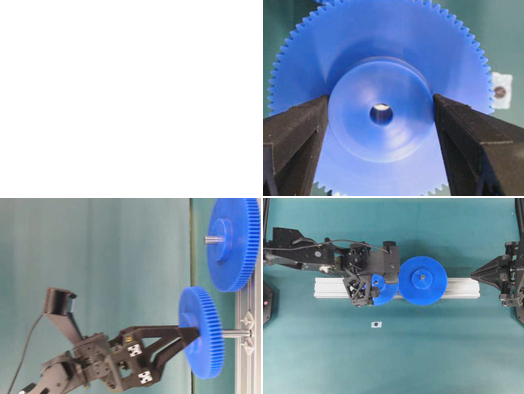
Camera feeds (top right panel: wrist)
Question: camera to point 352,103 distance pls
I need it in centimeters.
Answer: Roughly 15.6 cm from the viewpoint.

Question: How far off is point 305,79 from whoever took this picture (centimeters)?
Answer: The camera is 16.5 cm from point 305,79.

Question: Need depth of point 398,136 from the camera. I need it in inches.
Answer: Point 398,136 sits about 6.4 in away.

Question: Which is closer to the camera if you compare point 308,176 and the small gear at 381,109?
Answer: Point 308,176, I think.

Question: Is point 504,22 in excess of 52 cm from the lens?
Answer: no

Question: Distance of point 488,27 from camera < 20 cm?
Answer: no

